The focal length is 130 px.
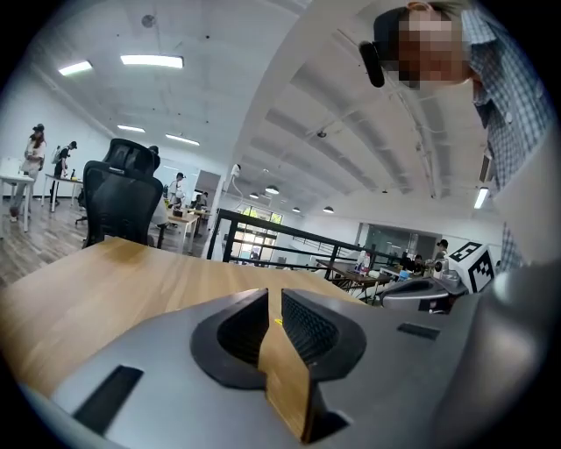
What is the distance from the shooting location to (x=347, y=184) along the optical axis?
212.87 inches

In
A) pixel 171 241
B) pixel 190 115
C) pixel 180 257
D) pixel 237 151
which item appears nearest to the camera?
pixel 180 257

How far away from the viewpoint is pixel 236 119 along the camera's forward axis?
3.227 m

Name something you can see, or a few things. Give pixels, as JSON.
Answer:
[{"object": "black office chair", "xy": [122, 203]}]

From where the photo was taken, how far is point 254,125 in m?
1.446

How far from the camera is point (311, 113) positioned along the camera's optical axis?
99.01 inches

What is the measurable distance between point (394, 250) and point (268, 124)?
21.042 ft

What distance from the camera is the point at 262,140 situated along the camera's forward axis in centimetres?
410.6

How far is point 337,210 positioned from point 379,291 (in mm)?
4044

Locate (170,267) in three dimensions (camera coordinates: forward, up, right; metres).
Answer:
(0.398, -0.157, -0.399)

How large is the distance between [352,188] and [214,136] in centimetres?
628.4

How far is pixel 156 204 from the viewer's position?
0.567m

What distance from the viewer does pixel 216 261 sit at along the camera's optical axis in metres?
0.604

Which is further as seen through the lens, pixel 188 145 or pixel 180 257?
pixel 188 145

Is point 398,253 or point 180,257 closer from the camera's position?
point 180,257

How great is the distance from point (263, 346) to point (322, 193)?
6691mm

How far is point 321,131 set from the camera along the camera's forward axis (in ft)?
6.918

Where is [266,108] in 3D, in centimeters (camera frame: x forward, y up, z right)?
(111.3, 121.3, -12.9)
